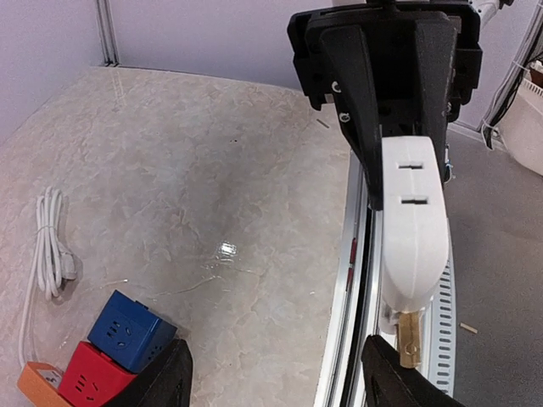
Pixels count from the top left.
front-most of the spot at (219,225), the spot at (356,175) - the spot at (219,225)
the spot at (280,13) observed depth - 56.0cm
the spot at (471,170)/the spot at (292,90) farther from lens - the spot at (292,90)
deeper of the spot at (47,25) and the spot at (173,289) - the spot at (47,25)
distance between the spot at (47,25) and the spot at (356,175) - 74.4cm
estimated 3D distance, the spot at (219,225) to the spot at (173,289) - 10.5cm
